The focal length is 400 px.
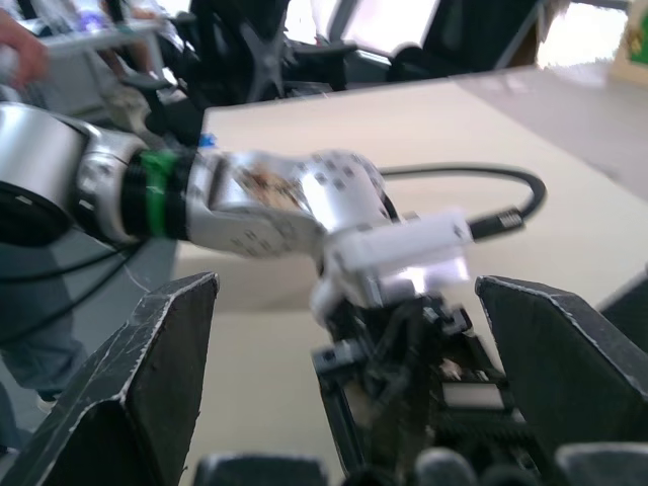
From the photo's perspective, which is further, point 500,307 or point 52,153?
point 52,153

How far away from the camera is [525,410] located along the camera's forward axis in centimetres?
8.4

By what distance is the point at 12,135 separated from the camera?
21.0 cm

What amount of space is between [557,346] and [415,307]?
7.4 centimetres

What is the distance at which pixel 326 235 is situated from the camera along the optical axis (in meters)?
0.220

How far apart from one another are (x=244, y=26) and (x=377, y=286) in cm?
133.5

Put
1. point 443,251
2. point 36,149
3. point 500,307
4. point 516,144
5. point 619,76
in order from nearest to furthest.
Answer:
1. point 500,307
2. point 443,251
3. point 36,149
4. point 516,144
5. point 619,76

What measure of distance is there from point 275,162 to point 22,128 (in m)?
0.138

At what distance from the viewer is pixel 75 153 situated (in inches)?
8.92

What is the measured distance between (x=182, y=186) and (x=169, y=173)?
0.036 ft

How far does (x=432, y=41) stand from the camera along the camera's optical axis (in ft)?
4.326

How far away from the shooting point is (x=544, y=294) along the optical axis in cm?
7.8

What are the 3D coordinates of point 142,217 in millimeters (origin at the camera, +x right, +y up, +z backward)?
(-108, 13, -230)

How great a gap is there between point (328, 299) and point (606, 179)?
1.096 ft

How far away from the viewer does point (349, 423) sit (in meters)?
0.159

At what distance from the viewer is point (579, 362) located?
67 mm

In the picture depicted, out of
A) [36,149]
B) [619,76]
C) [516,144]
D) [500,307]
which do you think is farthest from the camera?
[619,76]

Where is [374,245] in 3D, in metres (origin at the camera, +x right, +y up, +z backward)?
(0.016, -0.002, -0.141)

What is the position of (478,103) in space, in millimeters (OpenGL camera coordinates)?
(213, 193, -566)

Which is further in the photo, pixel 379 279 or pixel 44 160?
pixel 44 160

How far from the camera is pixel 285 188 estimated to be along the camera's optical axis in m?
0.229

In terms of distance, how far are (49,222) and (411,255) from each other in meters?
0.202
